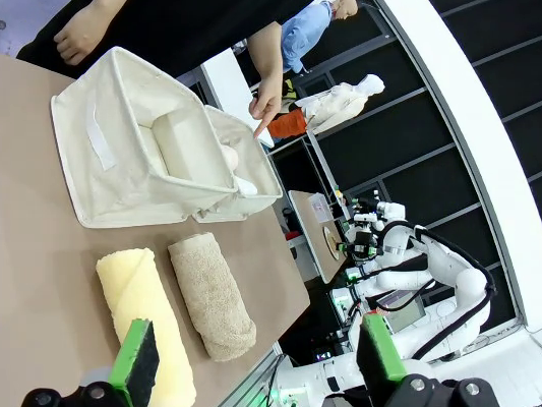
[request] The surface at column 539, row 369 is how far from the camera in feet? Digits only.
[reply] 8.6
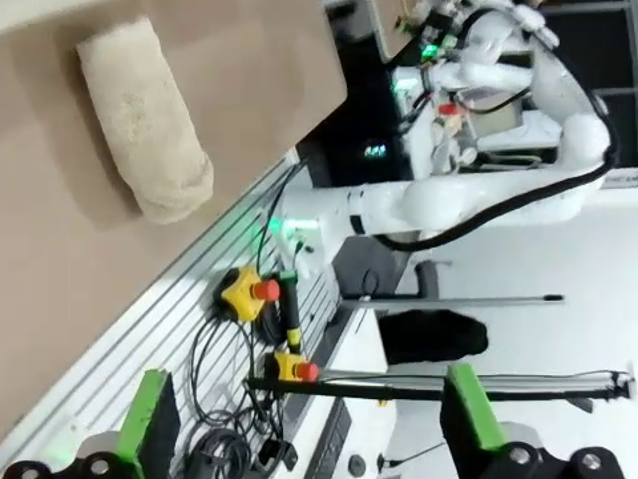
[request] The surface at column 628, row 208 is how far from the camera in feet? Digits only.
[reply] 11.4
